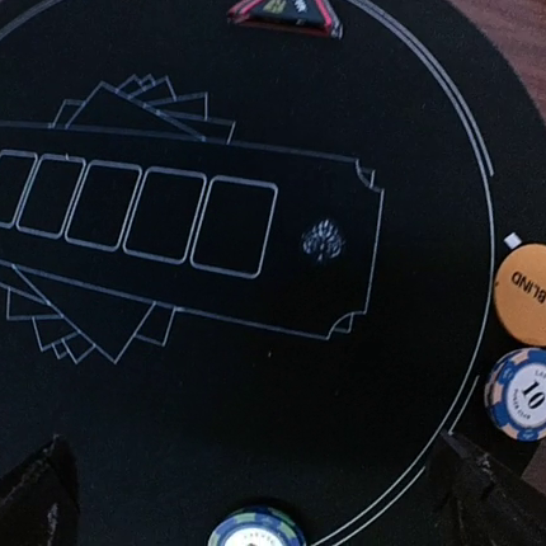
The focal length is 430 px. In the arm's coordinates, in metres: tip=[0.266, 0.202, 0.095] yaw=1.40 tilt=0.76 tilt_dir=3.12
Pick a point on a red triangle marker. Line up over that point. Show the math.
Red triangle marker: at (291, 3)
Spot straight below the gripper: (282, 431)
Error right in the picture ~ 0.016 m
Error up in the picture ~ 0.232 m
Picture right, in the arm's axes = (cos(yaw), sin(yaw)) = (cos(1.40), sin(1.40)) = (0.170, 0.985)
Picture up, in the arm's axes = (-sin(yaw), cos(yaw)) = (-0.985, 0.170)
Move = error right * picture right + error up * picture up = 0.016 * (0.170, 0.985) + 0.232 * (-0.985, 0.170) = (-0.226, 0.055) m
New position = tip + move = (0.266, 0.202) + (-0.226, 0.055) = (0.040, 0.257) m
Distance to move = sqrt((-0.226)**2 + 0.055**2) = 0.233 m
Lined up to begin with (within 0.02 m)? 0.233 >= 0.02, so no
